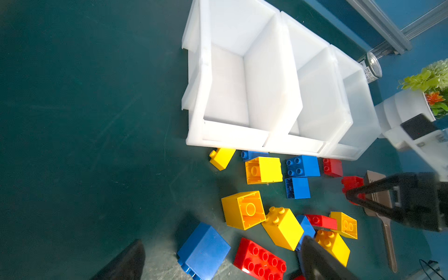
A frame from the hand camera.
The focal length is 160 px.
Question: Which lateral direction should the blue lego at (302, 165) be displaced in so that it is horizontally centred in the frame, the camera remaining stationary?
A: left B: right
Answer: A

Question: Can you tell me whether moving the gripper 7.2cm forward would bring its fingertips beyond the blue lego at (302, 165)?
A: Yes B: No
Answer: B

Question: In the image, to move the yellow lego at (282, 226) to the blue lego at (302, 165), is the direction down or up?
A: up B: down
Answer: A

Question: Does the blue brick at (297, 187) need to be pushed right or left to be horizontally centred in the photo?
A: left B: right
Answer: A

